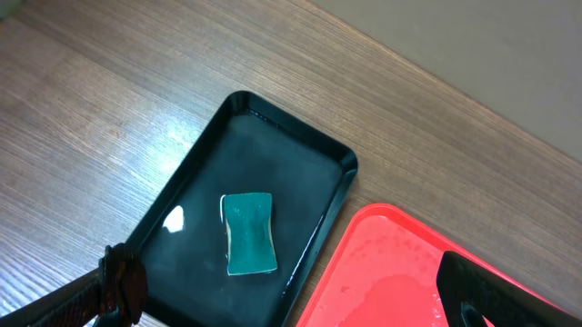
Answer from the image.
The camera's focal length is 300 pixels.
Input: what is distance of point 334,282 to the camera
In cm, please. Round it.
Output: I'd say 36 cm.
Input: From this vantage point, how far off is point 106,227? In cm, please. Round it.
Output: It's 34 cm away.
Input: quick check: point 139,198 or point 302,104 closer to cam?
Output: point 139,198
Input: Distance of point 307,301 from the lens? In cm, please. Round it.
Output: It's roughly 35 cm from the lens.
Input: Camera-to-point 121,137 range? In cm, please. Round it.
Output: Point 121,137 sits about 37 cm away.
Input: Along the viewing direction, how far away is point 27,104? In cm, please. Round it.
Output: About 37 cm.
